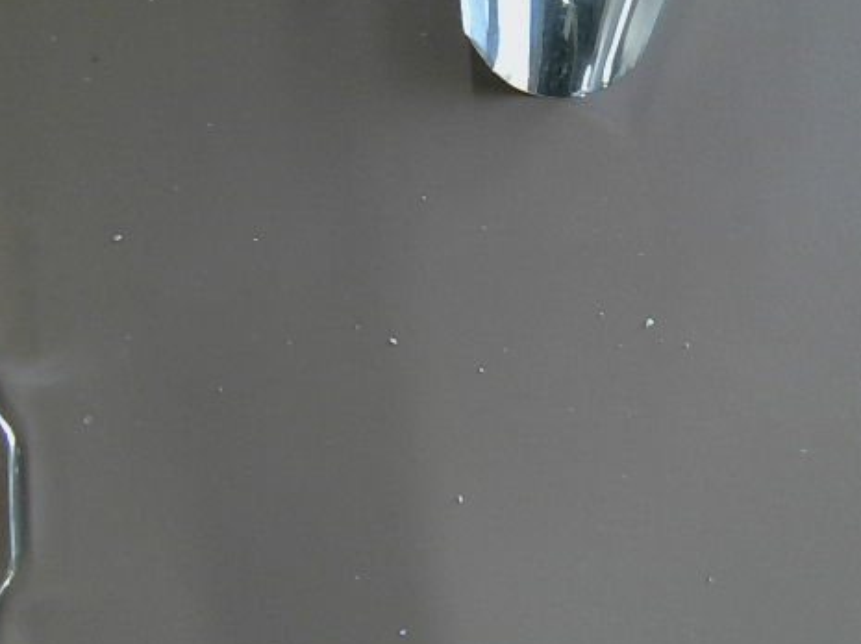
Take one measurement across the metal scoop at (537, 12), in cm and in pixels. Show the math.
Actual size ≈ 7.2 cm
Endpoints: (461, 12), (658, 12)
Size in pixels = 658 − 461 = 197 px
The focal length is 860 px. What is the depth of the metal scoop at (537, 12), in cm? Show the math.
Distance = focal length × actual size / size in pixels = 860 × 7.2 / 197 = 31.4 cm
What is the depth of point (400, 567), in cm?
34.8
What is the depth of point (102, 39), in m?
0.341
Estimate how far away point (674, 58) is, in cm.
33.7
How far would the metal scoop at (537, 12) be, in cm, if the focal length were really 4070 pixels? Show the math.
Distance = focal length × actual size / size in pixels = 4070 × 7.2 / 197 = 148.8 cm
